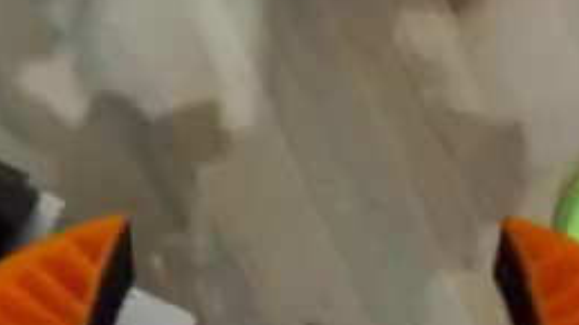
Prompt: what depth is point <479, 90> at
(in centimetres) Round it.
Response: About 38 centimetres

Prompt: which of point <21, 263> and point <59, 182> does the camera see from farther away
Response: Point <59, 182>

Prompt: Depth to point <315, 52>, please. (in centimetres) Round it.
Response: About 37 centimetres

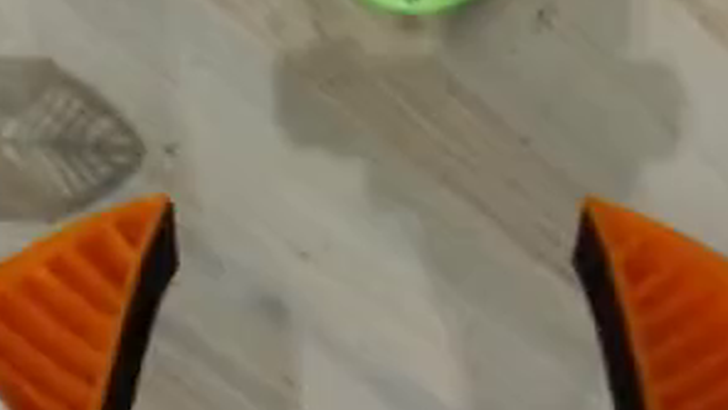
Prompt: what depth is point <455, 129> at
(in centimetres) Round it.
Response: About 45 centimetres

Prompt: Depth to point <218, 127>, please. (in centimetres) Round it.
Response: About 45 centimetres

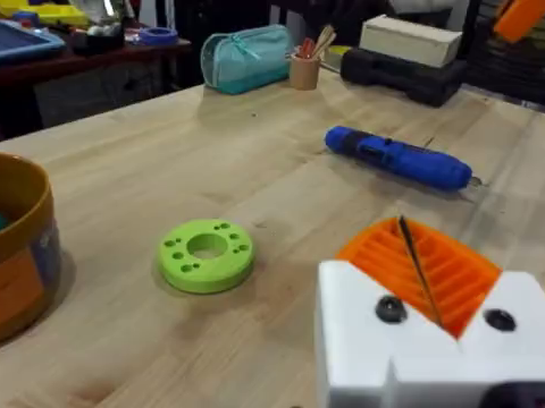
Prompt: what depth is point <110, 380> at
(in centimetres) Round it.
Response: About 30 centimetres

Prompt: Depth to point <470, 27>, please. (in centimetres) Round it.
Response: About 142 centimetres

